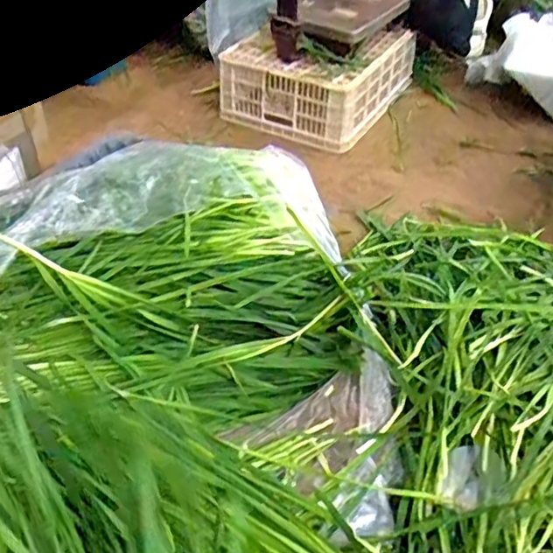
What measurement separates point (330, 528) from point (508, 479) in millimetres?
207

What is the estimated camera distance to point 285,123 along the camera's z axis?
5.198ft

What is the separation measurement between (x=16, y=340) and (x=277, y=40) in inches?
46.53

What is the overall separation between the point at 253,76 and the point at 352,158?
345 mm

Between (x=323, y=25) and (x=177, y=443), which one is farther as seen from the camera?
(x=323, y=25)

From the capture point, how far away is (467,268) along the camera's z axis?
34.86 inches

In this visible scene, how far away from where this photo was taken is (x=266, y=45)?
162.7 cm

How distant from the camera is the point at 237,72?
1.571 meters

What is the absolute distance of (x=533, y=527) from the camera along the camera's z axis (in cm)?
62.1

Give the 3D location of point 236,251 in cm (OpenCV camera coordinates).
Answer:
(-5.7, -3.6, 84.3)

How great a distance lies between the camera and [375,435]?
727 millimetres

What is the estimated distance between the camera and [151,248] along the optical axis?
0.804m

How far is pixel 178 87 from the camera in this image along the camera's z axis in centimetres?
196.2

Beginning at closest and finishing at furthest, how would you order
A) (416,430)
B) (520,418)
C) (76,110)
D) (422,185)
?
(520,418)
(416,430)
(422,185)
(76,110)

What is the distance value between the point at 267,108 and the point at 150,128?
35.7 cm

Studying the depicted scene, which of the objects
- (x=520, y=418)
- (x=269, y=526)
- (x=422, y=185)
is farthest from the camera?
(x=422, y=185)

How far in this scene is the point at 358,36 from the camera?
1.610 metres

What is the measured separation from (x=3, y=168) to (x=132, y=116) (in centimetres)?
54.5

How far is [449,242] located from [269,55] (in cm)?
85.6

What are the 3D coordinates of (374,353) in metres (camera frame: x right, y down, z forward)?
(0.129, 0.101, 0.768)

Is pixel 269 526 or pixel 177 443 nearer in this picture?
pixel 269 526

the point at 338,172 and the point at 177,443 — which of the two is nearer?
the point at 177,443

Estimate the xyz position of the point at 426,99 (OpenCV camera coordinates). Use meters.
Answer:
(0.459, -0.542, 1.790)
